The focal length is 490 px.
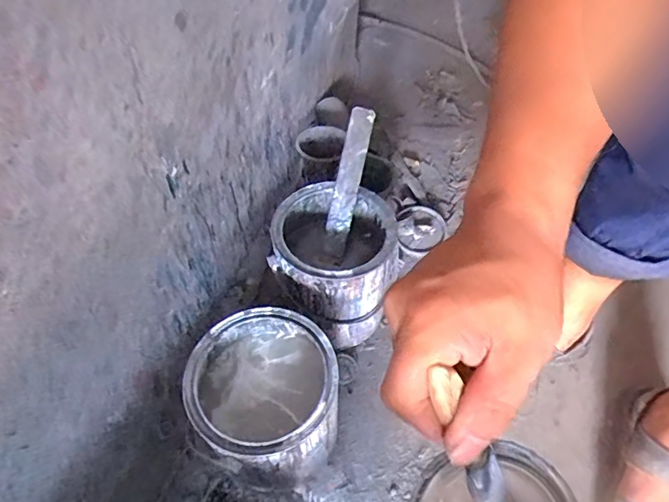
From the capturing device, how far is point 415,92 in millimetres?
1186

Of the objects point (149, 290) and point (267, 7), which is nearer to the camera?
point (149, 290)

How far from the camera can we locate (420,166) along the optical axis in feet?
3.322

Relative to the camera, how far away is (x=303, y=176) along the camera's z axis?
100.2 cm

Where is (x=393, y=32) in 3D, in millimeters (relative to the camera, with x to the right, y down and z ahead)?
(160, -593, 1342)

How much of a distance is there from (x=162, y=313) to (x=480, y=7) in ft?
4.306

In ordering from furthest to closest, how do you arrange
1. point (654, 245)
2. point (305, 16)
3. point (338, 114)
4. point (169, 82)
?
point (338, 114)
point (305, 16)
point (654, 245)
point (169, 82)

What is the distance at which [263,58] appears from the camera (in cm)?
70.6

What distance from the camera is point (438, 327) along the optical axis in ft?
0.691

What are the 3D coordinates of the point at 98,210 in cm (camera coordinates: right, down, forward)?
(-21.0, -3.6, 43.9)

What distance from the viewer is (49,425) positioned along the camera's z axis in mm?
460

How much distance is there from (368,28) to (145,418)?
3.656ft

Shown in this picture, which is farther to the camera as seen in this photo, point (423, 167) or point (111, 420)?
point (423, 167)

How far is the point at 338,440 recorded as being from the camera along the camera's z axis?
0.681 metres

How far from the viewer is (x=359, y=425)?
2.272 ft

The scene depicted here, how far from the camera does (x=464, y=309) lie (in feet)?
0.691

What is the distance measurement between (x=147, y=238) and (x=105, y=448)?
0.252m

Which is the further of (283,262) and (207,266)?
(207,266)

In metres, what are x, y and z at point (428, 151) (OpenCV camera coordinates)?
(0.198, -0.210, 1.045)

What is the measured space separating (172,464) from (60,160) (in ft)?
1.486

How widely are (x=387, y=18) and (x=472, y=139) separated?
1.874ft

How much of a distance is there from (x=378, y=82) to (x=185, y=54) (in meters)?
0.761

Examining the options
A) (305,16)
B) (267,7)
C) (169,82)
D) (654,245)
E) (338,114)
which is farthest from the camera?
(338,114)
